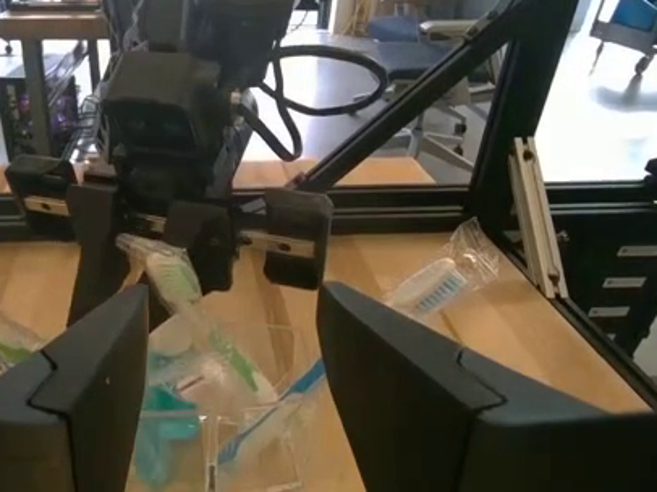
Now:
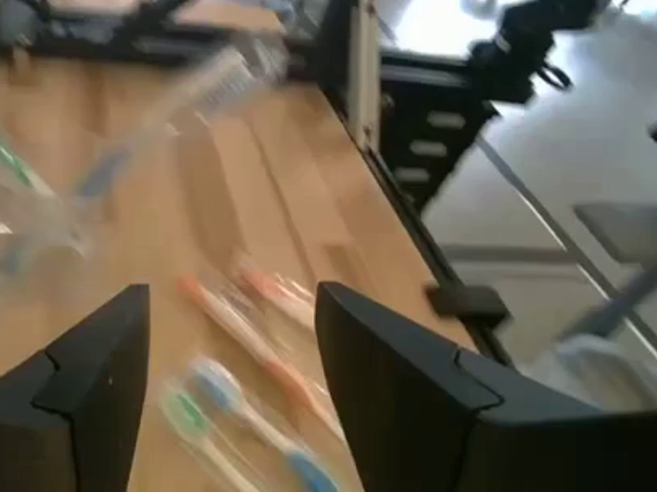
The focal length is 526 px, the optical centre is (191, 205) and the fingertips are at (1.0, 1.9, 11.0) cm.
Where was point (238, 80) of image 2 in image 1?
[452, 284]
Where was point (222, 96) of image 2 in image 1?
[437, 299]
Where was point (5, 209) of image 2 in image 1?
[230, 410]
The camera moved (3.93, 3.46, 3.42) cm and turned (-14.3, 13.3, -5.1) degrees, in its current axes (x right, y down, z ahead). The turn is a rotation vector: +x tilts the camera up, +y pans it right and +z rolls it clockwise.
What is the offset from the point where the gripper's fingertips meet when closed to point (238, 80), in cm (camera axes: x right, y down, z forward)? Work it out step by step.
In image 1: (452, 284)
Lens distortion: small
With the camera's turn undone = (452, 284) rotated by (14.3, -13.3, 5.1) degrees = (310, 166)
Disparity in y = 166 - 80 = 86 px
Pixels from centre = 166 - 205 = -39 px
Depth = (focal length * move down - pixels from centre * move ahead) / disparity = (526 * 3.46 - (-39) * 3.42) / 86 = (1819.96 - (-133.38)) / 86 = 1953.34 / 86 = 22.7 cm
Right of the camera = (x - centre x) * depth / focal length = (238 - 191) * 22.7 / 526 = 2.0 cm
Down from the camera = (y - centre y) * depth / focal length = (80 - 205) * 22.7 / 526 = -5.4 cm
Offset = (right, down, depth) - fingertips = (2.0, -5.4, 22.7) - (1.0, 1.9, 11.0) = (1.0, -7.3, 11.7) cm
Between the fingers? no
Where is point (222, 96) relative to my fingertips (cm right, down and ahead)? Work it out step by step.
In image 1: (437, 299)
Lens distortion: small
With the camera's turn undone = (437, 299) rotated by (14.3, -13.3, 5.1) degrees = (295, 179)
Disparity in y = 179 - 96 = 83 px
Pixels from centre = 179 - 205 = -26 px
Depth = (focal length * move down - pixels from centre * move ahead) / disparity = (526 * 3.46 - (-26) * 3.42) / 83 = (1819.96 - (-88.92)) / 83 = 1908.88 / 83 = 23.0 cm
Right of the camera = (x - centre x) * depth / focal length = (222 - 191) * 23.0 / 526 = 1.4 cm
Down from the camera = (y - centre y) * depth / focal length = (96 - 205) * 23.0 / 526 = -4.8 cm
Offset = (right, down, depth) - fingertips = (1.4, -4.8, 23.0) - (1.0, 1.9, 11.0) = (0.4, -6.7, 12.0) cm
Between the fingers? no
